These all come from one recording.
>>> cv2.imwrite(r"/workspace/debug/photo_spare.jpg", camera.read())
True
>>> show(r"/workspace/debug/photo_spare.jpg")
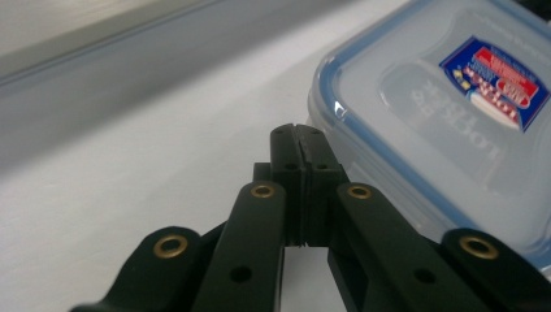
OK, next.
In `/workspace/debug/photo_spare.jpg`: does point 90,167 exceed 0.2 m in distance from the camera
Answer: No
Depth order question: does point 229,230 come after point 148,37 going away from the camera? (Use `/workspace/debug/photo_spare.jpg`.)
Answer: No
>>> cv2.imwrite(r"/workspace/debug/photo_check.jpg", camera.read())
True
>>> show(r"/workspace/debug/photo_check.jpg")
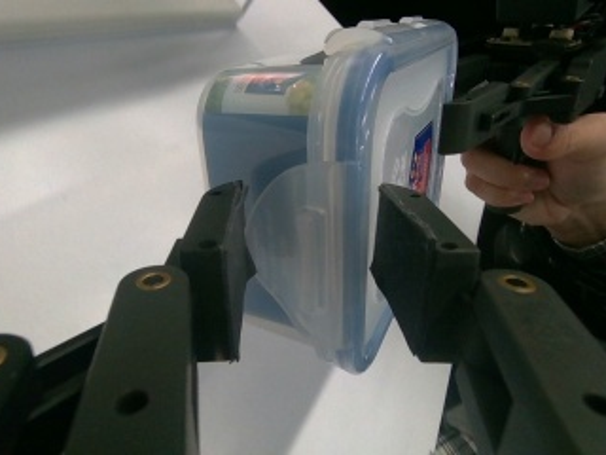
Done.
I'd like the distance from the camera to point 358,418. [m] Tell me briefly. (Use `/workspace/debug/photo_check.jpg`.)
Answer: I'd estimate 0.202 m.
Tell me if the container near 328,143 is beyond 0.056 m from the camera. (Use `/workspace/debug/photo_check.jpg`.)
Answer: Yes
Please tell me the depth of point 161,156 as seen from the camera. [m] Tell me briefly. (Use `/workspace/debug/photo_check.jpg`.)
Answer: I'd estimate 0.215 m.
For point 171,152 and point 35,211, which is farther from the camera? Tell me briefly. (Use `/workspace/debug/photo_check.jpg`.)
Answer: My answer is point 171,152.
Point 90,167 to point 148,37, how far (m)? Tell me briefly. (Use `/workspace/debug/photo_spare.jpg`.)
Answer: It comes to 0.080 m.
